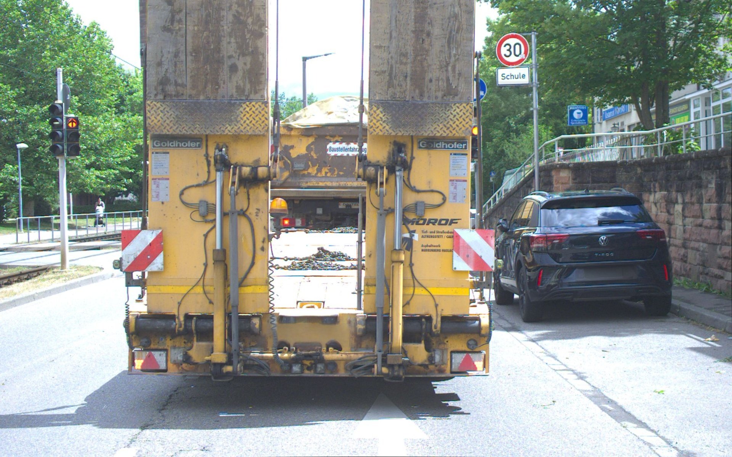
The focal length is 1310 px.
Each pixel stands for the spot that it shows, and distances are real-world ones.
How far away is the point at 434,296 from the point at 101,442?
2438 mm

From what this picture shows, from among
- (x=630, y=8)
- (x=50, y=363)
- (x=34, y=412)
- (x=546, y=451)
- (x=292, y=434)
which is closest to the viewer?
(x=546, y=451)

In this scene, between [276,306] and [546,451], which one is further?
[276,306]

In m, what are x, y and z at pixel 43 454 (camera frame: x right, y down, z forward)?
(-1.91, 1.37, 7.81)

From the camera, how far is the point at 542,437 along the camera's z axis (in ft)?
27.5

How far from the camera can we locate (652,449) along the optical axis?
7.93m

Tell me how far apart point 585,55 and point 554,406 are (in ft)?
55.0

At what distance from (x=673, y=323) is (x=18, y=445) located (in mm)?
9203

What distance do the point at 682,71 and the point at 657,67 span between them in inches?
47.6

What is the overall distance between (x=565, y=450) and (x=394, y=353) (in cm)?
135

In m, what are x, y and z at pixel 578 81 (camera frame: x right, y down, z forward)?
(4.33, -2.86, 26.32)

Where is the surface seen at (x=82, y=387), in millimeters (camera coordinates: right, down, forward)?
(-2259, 1307, 10487)

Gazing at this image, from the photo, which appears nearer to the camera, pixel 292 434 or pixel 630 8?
pixel 292 434

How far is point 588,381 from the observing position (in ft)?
36.1

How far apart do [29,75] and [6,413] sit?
63868mm

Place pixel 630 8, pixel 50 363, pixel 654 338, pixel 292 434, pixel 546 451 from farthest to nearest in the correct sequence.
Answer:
1. pixel 630 8
2. pixel 654 338
3. pixel 50 363
4. pixel 292 434
5. pixel 546 451

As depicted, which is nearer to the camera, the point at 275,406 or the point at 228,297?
the point at 228,297

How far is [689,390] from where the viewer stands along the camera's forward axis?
1022 cm

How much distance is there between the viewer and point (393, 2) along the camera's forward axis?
8.81m

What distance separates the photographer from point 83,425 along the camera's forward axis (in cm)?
878

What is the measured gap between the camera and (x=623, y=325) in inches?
601

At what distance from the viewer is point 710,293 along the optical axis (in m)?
17.2

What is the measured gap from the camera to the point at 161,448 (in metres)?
8.31
